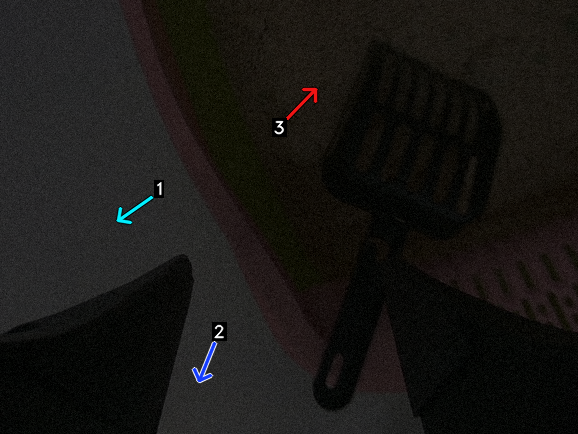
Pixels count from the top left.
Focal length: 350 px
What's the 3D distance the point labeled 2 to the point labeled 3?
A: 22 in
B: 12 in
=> B
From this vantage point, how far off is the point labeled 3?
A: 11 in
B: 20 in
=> A
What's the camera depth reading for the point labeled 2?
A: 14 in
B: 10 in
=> A
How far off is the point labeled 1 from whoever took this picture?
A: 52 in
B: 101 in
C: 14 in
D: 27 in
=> C
